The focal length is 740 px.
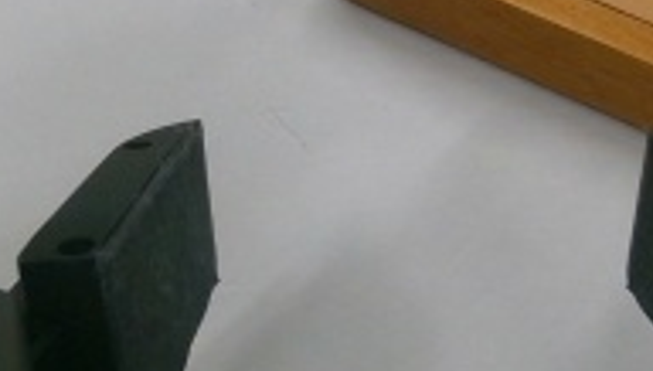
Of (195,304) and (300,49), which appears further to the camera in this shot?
(300,49)

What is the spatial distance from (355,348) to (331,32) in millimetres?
71

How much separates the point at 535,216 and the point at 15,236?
0.325 feet

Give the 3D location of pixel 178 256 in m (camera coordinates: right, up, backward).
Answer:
(-0.019, -0.009, -0.095)

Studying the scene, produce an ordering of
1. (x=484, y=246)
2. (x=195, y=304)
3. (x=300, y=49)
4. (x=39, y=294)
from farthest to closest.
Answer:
(x=300, y=49) > (x=484, y=246) > (x=195, y=304) > (x=39, y=294)

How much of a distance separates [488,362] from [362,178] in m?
0.043

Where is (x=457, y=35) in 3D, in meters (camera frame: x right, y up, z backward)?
(0.028, 0.032, -0.158)

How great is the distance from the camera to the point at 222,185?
0.479 feet

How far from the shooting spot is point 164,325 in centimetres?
8.9

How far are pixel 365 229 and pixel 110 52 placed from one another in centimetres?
6.7

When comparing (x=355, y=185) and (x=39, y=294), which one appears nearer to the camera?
(x=39, y=294)

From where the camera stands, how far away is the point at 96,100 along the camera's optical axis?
154mm

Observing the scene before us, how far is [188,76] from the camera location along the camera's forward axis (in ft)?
0.517

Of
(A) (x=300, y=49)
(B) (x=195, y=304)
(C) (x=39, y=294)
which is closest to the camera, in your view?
(C) (x=39, y=294)

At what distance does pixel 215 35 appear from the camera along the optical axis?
16.2 centimetres

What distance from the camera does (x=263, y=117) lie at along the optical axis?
0.503 ft

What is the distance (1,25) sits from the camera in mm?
163

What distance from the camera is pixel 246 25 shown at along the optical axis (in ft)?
0.538

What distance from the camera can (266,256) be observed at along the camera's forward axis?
13.9cm

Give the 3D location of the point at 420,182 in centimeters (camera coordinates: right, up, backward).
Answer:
(1.9, 0.1, -14.7)

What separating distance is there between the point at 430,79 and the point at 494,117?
0.053 ft

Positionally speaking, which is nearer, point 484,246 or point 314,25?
point 484,246

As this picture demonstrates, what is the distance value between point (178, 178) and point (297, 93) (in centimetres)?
6.4
